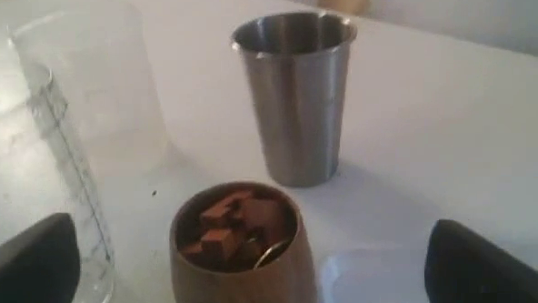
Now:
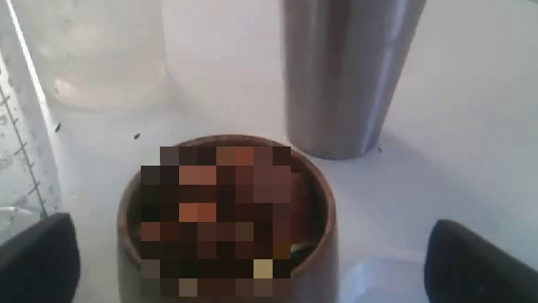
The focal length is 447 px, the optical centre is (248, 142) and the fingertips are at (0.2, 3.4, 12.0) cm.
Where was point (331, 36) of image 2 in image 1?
[287, 106]
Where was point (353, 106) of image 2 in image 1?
[313, 147]
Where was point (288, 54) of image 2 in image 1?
[259, 119]
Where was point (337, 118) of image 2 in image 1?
[303, 158]
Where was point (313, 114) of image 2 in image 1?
[285, 157]
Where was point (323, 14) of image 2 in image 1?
[278, 93]
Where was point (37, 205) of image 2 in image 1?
[104, 250]
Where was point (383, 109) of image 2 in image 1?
[336, 145]
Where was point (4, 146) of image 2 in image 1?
[84, 213]
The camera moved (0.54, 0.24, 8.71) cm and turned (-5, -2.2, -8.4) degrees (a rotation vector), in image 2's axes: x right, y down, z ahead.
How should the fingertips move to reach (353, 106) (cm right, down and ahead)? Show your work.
Match in image 1: (313, 147)
Lens distortion: small
Corrected for the turn = (313, 147) rotated by (5, 2.2, 8.4) degrees = (332, 119)
Parallax in x = 332 - 353 = -21 px
Pixels from centre = 332 - 248 = 84 px
Depth = (focal length * move right - pixels from centre * move ahead) / parallax = (447 * 0.54 - 84 * 8.71) / (-21) = (241.38 - 731.64) / (-21) = -490.26 / (-21) = 23.3 cm
Right of the camera = (x - centre x) * depth / focal length = (353 - 248) * 23.3 / 447 = 5.5 cm
Down from the camera = (y - centre y) * depth / focal length = (106 - 142) * 23.3 / 447 = -1.9 cm
Offset = (right, down, depth) - fingertips = (5.5, -1.9, 23.3) - (0.2, 3.4, 12.0) = (5.3, -5.3, 11.3) cm
Is that point where the fingertips would close? no
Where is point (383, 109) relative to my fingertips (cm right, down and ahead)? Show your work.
Match in image 1: (336, 145)
Lens distortion: small
Corrected for the turn = (336, 145) rotated by (5, 2.2, 8.4) degrees = (356, 120)
Parallax in x = 356 - 383 = -27 px
Pixels from centre = 356 - 248 = 108 px
Depth = (focal length * move right - pixels from centre * move ahead) / parallax = (447 * 0.54 - 108 * 8.71) / (-27) = (241.38 - 940.68) / (-27) = -699.3 / (-27) = 25.9 cm
Right of the camera = (x - centre x) * depth / focal length = (383 - 248) * 25.9 / 447 = 7.8 cm
Down from the camera = (y - centre y) * depth / focal length = (109 - 142) * 25.9 / 447 = -1.9 cm
Offset = (right, down, depth) - fingertips = (7.8, -1.9, 25.9) - (0.2, 3.4, 12.0) = (7.6, -5.3, 13.9) cm
Is that point where the fingertips would close? no
